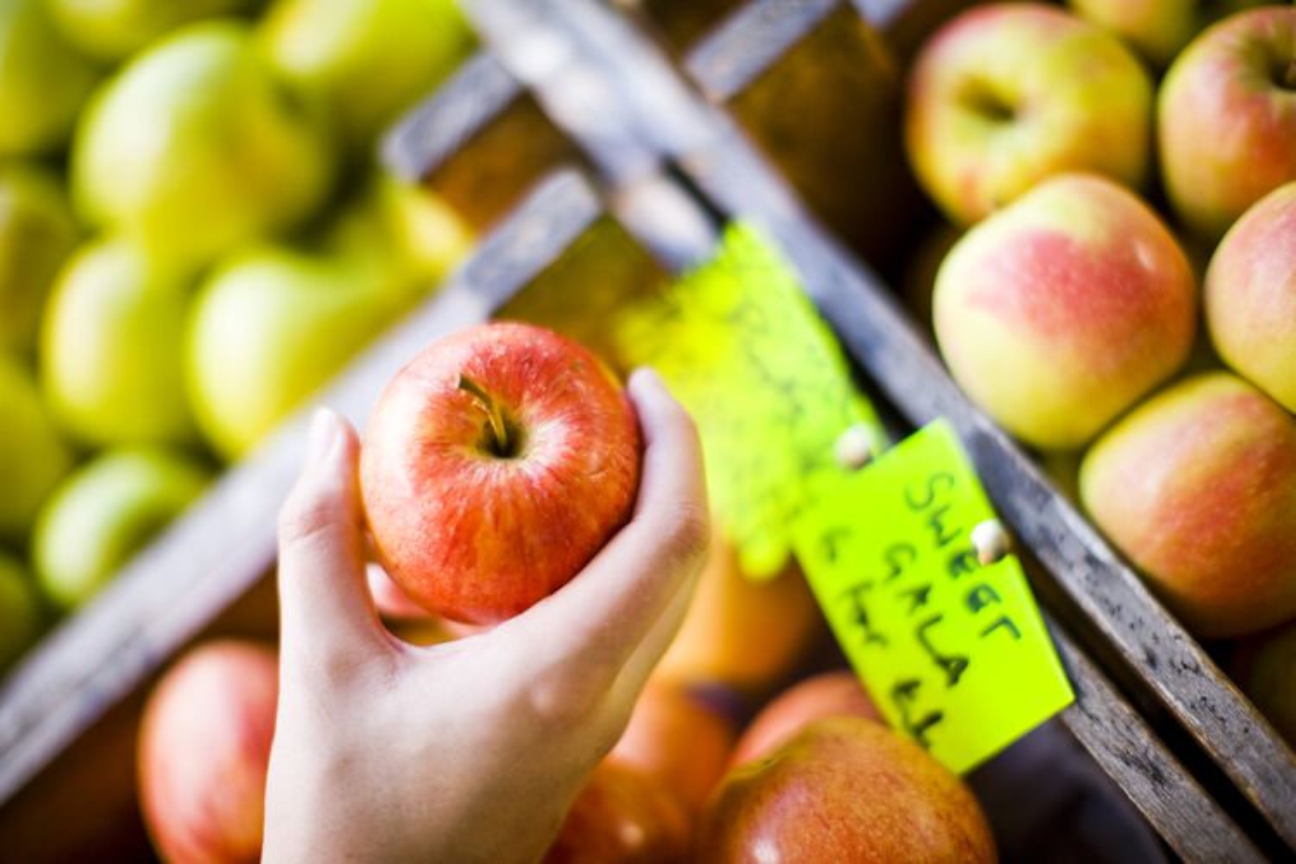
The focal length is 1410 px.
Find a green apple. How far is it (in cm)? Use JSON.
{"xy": [199, 146], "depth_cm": 48.7}
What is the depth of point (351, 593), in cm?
29.4
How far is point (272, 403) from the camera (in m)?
0.48
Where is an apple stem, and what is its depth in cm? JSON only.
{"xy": [489, 412], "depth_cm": 29.6}
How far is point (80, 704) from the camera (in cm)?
40.9
